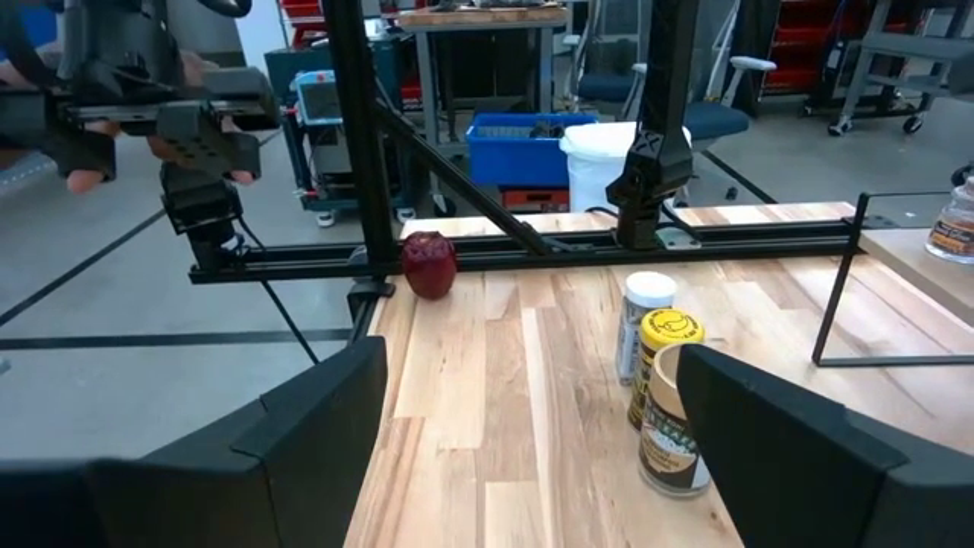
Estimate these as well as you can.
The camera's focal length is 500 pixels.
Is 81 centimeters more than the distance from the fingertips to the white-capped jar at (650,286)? yes
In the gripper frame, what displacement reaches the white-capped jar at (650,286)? right 13.5 centimeters, down 11.0 centimeters, forward 32.3 centimeters
